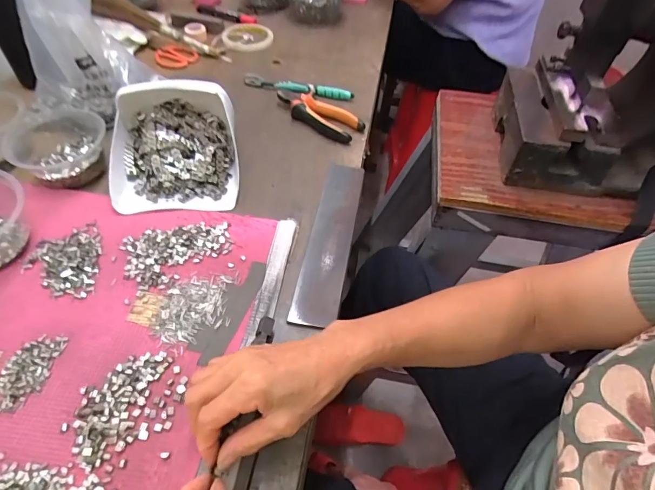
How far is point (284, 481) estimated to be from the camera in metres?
0.333

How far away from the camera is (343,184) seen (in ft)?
1.764

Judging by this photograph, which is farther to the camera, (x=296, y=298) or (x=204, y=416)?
(x=296, y=298)

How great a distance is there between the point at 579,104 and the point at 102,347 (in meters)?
0.687

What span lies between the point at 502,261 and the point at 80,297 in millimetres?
1061

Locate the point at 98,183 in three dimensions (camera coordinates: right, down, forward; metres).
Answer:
(-0.295, -0.079, 0.528)

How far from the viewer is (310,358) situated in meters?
0.315

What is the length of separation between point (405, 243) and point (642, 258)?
0.890m

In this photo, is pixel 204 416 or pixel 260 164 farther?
pixel 260 164

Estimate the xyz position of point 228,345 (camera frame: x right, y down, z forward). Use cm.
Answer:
(-9.4, 9.5, 39.0)

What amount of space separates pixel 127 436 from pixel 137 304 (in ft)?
0.422

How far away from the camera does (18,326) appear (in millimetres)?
393

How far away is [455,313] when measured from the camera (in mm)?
364

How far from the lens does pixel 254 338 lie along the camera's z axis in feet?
1.292

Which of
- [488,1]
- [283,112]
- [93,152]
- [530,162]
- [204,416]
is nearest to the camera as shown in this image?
[204,416]

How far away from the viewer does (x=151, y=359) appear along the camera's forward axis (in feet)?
1.229

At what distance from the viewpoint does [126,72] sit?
24.37 inches

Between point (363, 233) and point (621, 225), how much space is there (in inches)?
25.70

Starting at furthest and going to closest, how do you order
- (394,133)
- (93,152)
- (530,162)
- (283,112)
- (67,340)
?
(394,133)
(283,112)
(530,162)
(93,152)
(67,340)

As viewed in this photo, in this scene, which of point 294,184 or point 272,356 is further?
point 294,184

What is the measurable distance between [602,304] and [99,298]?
0.456 meters

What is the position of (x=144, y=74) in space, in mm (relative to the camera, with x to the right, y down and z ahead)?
(-282, -264, 634)

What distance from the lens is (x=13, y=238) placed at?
448mm
